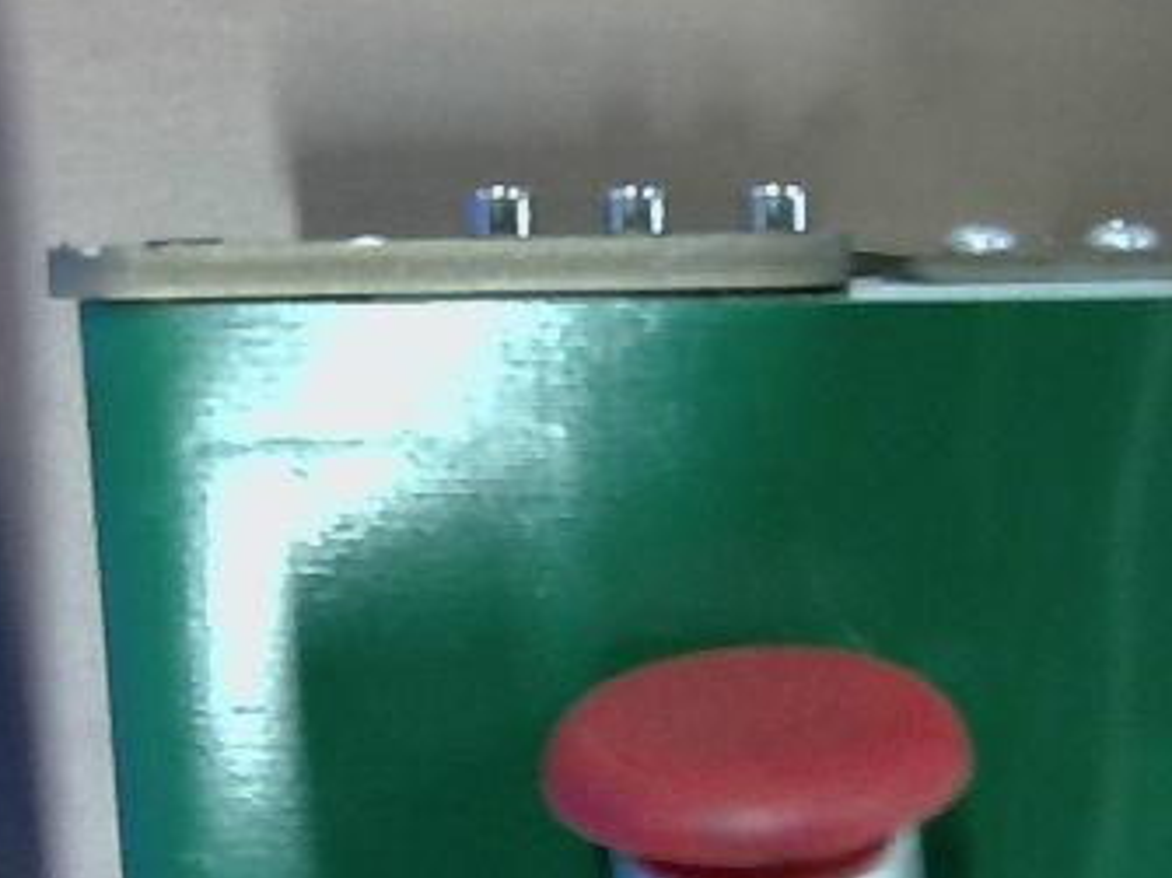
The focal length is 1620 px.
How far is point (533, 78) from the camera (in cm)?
22.7
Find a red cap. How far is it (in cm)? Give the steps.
Location: (760, 757)
Opposite edges: (543, 782), (968, 739)
Size in the image = √((968 − 543)² + (782 − 739)²) = 427 px
True size ≈ 4.3 cm
Distance = focal length × true size / size in the image = 1620 × 4.3 / 427 = 16.3 cm
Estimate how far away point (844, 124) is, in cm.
22.8
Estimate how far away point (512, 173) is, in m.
0.229
